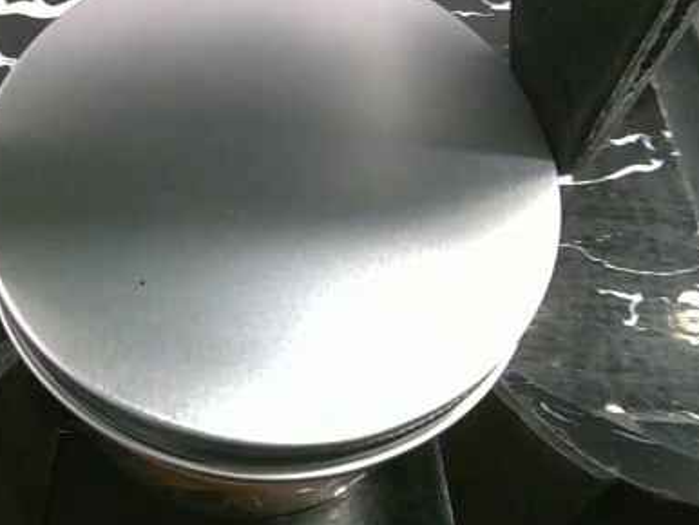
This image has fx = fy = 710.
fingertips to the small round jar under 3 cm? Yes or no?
no
